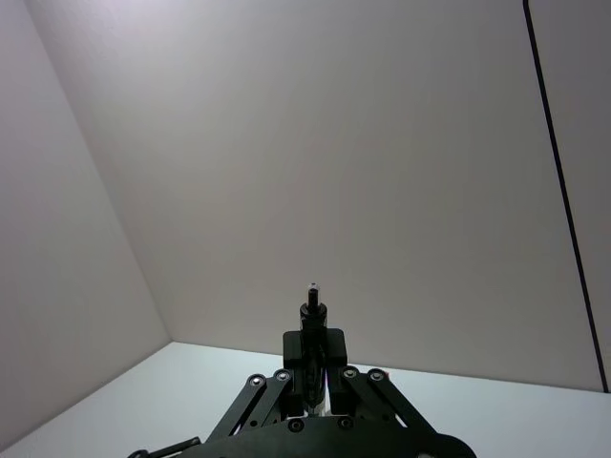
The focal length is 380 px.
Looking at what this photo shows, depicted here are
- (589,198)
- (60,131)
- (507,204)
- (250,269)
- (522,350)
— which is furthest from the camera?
(60,131)

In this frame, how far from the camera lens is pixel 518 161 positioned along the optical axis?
0.396 meters

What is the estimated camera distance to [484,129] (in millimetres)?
404

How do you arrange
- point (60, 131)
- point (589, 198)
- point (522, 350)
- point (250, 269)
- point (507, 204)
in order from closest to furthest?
point (589, 198), point (507, 204), point (522, 350), point (250, 269), point (60, 131)

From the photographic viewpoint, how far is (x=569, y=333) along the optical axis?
42.7 cm

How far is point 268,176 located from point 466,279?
330mm

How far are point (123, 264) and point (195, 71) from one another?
516 mm

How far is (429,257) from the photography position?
1.634 feet

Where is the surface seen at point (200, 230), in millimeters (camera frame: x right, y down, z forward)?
(-208, 2, 760)

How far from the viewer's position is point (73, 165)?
82.7 cm

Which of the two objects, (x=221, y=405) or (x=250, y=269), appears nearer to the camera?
(x=221, y=405)

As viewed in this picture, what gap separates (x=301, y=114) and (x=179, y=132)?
274 mm

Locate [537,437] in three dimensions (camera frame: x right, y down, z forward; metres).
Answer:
(0.254, 0.225, 0.402)

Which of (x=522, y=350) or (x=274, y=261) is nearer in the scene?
(x=522, y=350)

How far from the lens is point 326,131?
0.520 meters

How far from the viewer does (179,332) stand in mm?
976

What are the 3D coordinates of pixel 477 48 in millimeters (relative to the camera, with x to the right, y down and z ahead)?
(178, -185, 380)

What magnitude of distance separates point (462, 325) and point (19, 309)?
80.3cm

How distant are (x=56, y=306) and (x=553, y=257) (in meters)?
0.883

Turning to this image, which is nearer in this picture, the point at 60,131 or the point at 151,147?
the point at 151,147

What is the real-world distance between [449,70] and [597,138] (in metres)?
0.156

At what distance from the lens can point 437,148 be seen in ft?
1.446

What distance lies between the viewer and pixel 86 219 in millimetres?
842
